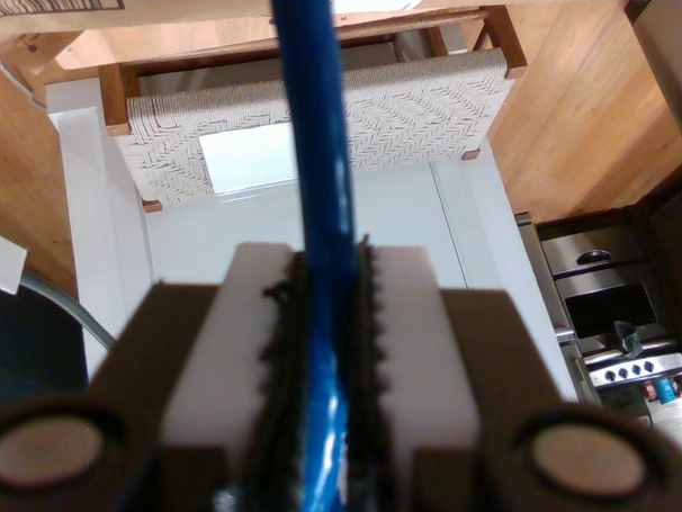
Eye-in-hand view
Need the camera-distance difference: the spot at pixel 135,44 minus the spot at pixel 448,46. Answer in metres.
-1.14

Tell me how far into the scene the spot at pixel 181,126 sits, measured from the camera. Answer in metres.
1.32

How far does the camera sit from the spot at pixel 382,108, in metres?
1.43

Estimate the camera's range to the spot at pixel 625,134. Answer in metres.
2.78

